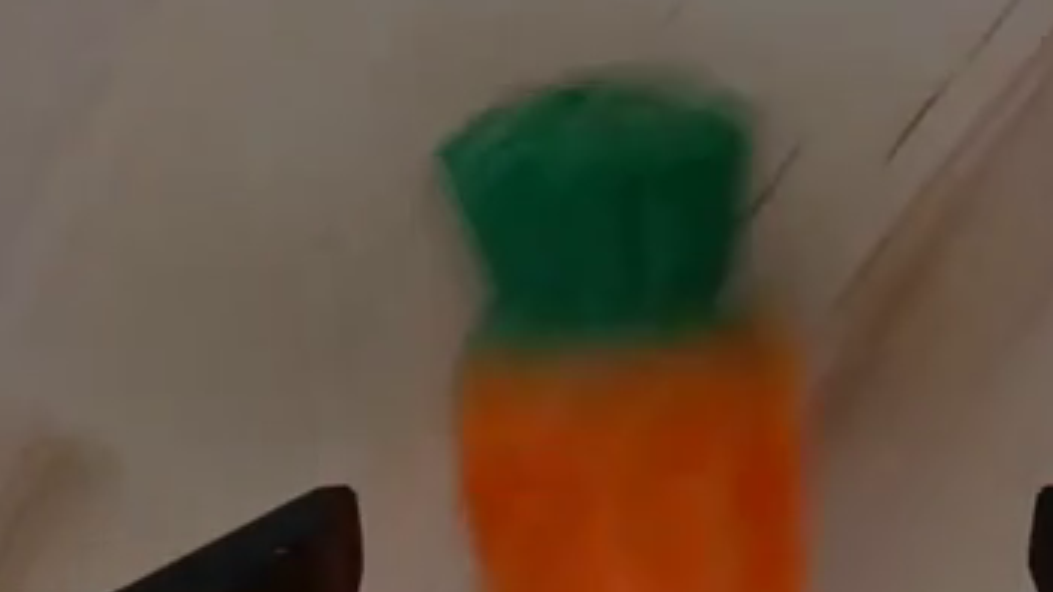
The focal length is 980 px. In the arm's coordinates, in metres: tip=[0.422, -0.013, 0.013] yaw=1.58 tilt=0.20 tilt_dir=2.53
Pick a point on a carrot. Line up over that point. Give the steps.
Carrot: at (633, 557)
Where the gripper would land: (704, 539)
Gap right in the image ~ -0.008 m
Gap up in the image ~ -0.001 m
Image right, in the arm's axes = (cos(yaw), sin(yaw)) = (cos(1.58), sin(1.58)) = (-0.009, 1.000)
Image up, in the arm's axes = (-sin(yaw), cos(yaw)) = (-1.000, -0.009)
Move = gap right * image right + gap up * image up = -0.008 * (-0.009, 1.000) + (-0.001) * (-1.000, -0.009) = (0.001, -0.008) m
Target = tip + move = (0.422, -0.013) + (0.001, -0.008) = (0.423, -0.021) m
Length of the move = sqrt(0.001**2 + (-0.008)**2) = 0.008 m
Lined up already (within 0.02 m)? 0.008 < 0.02, so yes
